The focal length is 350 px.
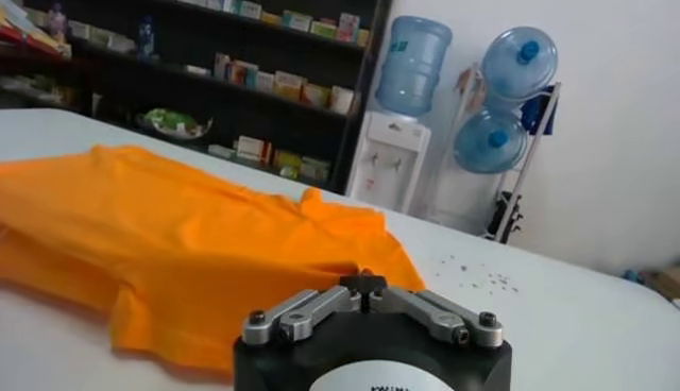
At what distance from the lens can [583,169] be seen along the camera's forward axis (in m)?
1.72

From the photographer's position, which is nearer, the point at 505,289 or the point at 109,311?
the point at 109,311

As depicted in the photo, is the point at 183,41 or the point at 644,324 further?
the point at 183,41

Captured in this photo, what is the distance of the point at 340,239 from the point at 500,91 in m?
1.19

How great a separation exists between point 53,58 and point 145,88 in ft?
1.64

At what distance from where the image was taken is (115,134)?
2.233 ft

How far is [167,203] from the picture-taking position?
457 millimetres

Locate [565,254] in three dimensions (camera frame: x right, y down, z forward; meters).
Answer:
(1.174, 0.292, 1.850)

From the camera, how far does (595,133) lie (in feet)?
5.45

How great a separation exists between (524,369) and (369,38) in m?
1.50

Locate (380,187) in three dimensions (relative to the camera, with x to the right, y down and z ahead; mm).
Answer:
(167, -54, 1600)

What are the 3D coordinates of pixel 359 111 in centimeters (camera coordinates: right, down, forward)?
(7.6, -43.3, 172.5)

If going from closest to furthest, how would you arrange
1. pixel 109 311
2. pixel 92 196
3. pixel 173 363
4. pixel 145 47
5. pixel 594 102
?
1. pixel 173 363
2. pixel 109 311
3. pixel 92 196
4. pixel 594 102
5. pixel 145 47

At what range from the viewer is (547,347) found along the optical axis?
358mm

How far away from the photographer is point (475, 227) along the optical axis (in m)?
1.88

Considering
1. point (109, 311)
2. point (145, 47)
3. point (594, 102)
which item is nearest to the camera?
point (109, 311)

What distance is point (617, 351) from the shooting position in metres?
0.38

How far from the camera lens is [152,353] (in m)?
0.24

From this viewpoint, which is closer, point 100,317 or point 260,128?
point 100,317

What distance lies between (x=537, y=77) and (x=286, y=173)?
3.770 ft

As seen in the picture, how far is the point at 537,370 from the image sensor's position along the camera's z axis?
0.32 meters

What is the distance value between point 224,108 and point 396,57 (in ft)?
3.34

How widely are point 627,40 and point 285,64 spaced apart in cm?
158.4
